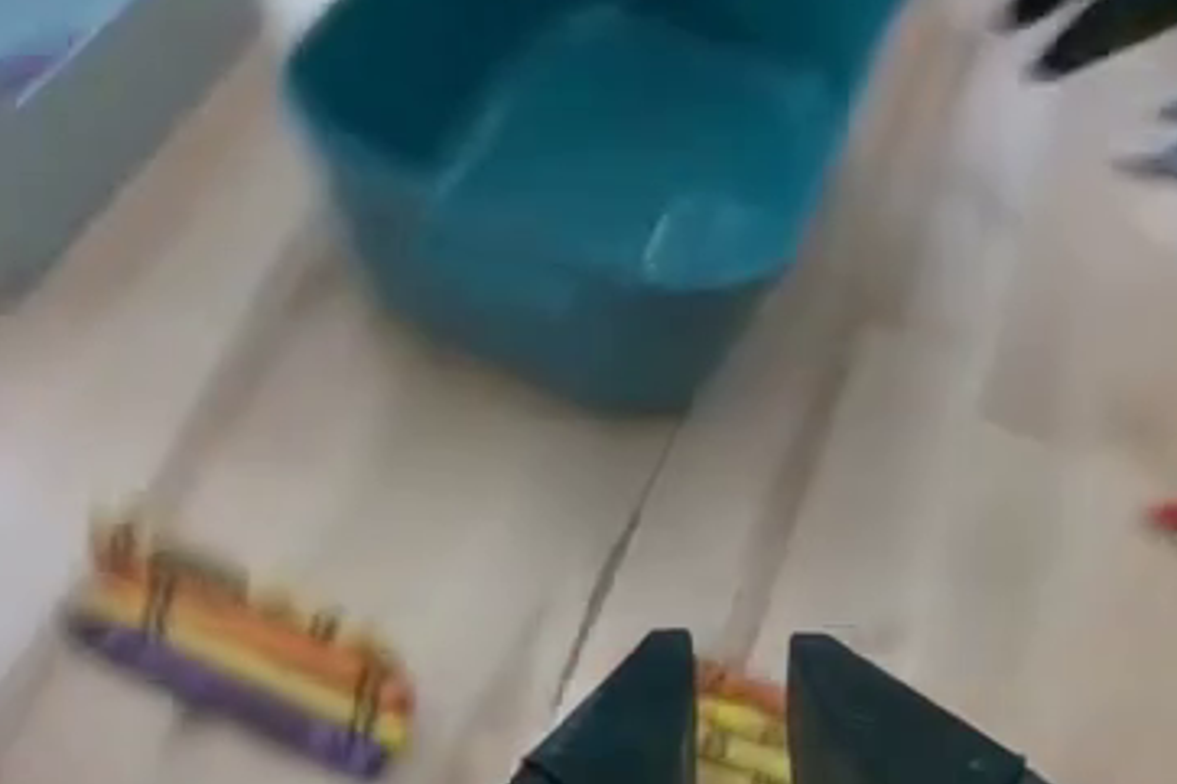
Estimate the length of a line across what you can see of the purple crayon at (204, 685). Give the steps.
Physical size ≈ 9.1 cm
Edges: (66, 620), (381, 768)
Apparent size = √((381 − 66)² + (768 − 620)²) = 348 px
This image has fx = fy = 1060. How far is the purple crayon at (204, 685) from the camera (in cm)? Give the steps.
Distance = focal length × physical size ÷ apparent size = 1060 × 9.1 ÷ 348 = 27.7 cm
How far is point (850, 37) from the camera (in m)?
0.378
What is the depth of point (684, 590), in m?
0.300
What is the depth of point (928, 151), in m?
0.411
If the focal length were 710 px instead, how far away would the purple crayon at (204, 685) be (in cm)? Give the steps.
Distance = focal length × physical size ÷ apparent size = 710 × 9.1 ÷ 348 = 18.6 cm
